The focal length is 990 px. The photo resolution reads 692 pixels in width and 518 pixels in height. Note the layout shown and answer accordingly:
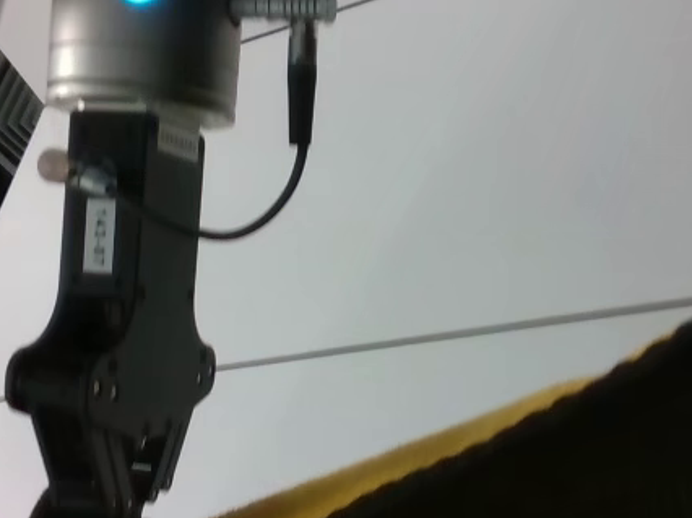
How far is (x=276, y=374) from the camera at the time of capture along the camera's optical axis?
68.0 centimetres

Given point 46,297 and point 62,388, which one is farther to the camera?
point 46,297

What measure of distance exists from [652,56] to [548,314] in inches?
7.71

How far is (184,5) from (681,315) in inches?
13.73

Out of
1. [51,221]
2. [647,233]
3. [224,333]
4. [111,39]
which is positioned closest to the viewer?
[111,39]

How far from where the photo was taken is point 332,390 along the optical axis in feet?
2.131

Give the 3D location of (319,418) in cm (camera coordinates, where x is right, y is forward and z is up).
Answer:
(-1.8, 64.3, -10.5)

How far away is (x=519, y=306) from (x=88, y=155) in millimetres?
339

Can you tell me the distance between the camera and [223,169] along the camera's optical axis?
82.1 cm

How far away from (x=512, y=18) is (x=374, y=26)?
123 mm

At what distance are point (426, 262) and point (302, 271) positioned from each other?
0.100 metres

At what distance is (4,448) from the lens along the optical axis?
77.2 centimetres

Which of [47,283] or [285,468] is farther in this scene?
[47,283]

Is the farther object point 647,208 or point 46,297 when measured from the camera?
point 46,297

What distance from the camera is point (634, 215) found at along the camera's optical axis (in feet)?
1.997

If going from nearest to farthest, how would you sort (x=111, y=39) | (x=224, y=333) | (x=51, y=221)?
(x=111, y=39)
(x=224, y=333)
(x=51, y=221)

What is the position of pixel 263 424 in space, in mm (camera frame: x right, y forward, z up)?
(-55, 663, -112)

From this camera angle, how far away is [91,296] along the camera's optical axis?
346mm

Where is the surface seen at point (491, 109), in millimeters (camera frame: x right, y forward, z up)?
(102, 708, 105)

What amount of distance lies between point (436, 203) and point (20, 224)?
17.32 inches

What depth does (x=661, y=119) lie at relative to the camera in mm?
636

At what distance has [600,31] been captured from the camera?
0.699 metres

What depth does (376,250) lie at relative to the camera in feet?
2.272
